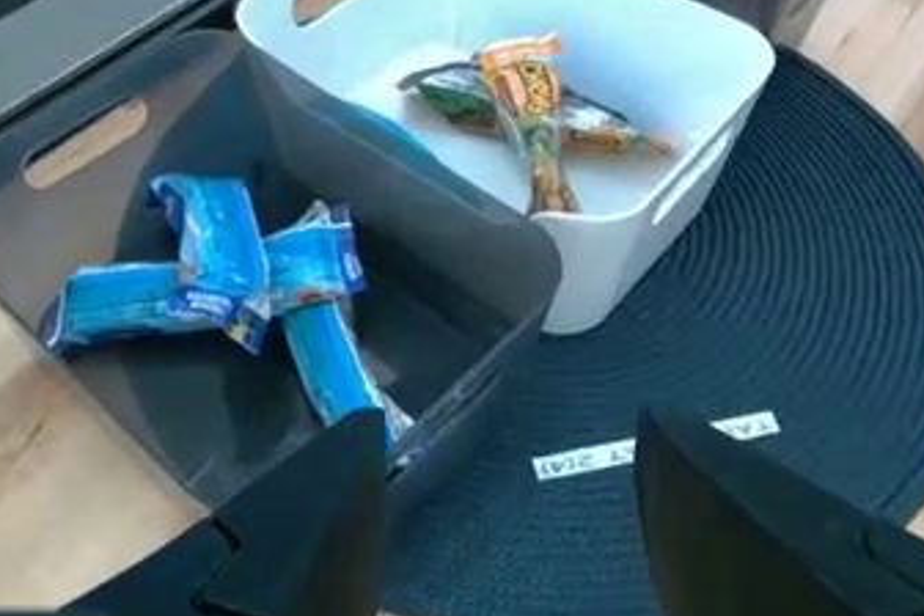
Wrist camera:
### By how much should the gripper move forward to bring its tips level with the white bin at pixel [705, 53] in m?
0.297 m

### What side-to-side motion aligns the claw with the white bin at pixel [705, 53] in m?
right 0.105 m

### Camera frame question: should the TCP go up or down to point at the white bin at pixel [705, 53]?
up

